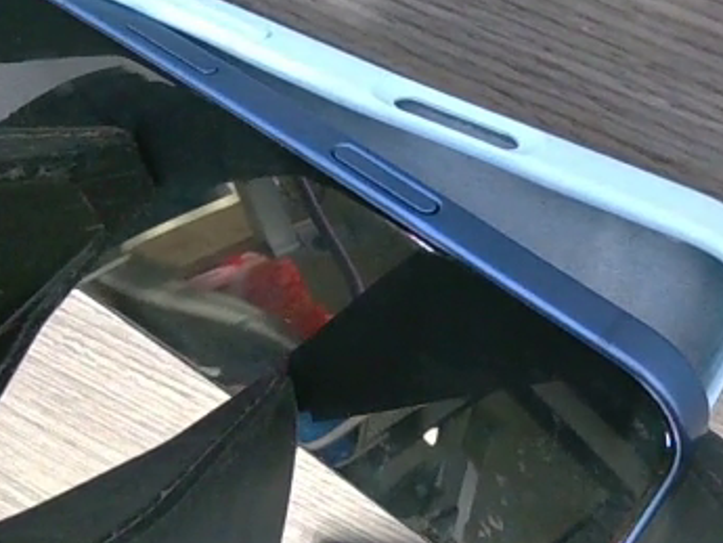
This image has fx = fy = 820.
the phone at [489, 474] side-to-side offset (inches; use signs: + is right): 0.2
